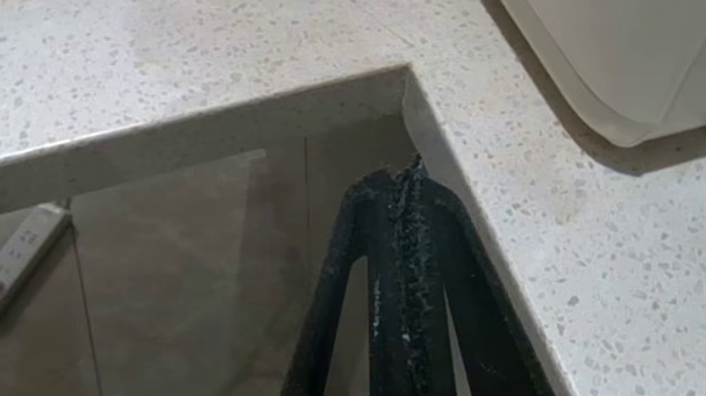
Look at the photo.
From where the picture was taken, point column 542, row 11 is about 31cm away.
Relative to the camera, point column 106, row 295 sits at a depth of 121cm.
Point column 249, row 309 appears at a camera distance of 121cm.
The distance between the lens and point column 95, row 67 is 34cm.
